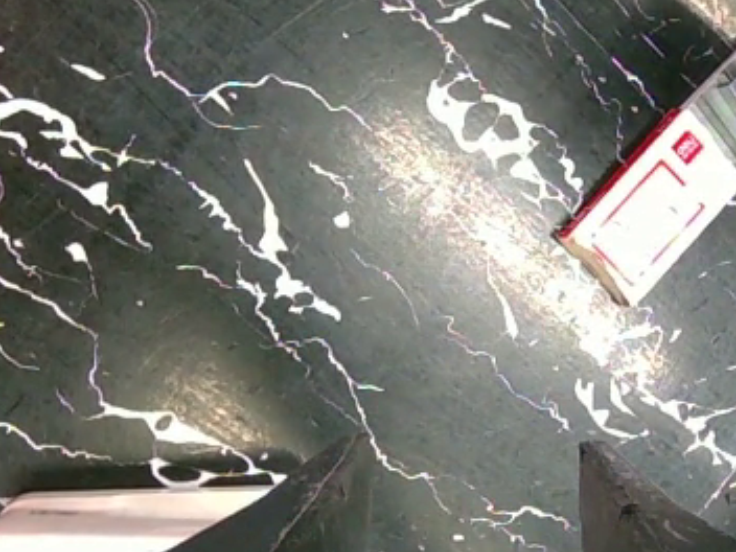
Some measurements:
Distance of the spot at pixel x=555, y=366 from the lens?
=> 31.6 cm
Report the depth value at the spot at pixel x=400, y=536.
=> 31.6 cm
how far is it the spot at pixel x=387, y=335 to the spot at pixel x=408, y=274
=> 2.4 cm
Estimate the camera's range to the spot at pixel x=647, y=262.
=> 30.5 cm
